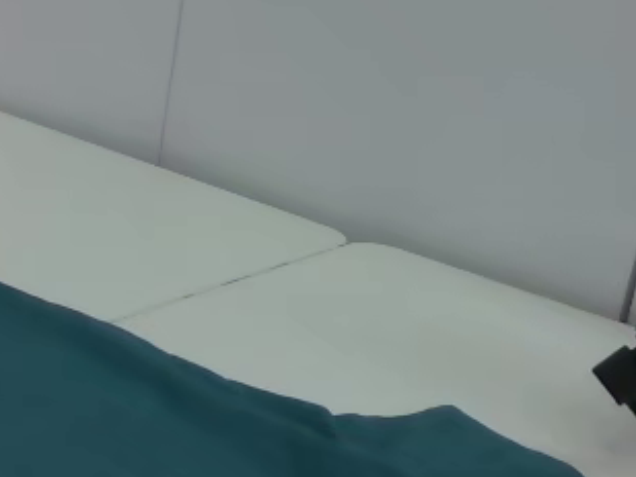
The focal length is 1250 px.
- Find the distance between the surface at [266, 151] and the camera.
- about 92 centimetres
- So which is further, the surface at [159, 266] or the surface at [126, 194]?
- the surface at [126, 194]
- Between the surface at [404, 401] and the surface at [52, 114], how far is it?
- about 50 centimetres
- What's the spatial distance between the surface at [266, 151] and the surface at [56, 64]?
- about 20 centimetres
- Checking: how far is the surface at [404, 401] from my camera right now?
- about 62 centimetres
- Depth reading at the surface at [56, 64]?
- about 99 centimetres
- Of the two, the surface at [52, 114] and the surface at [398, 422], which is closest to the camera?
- the surface at [398, 422]
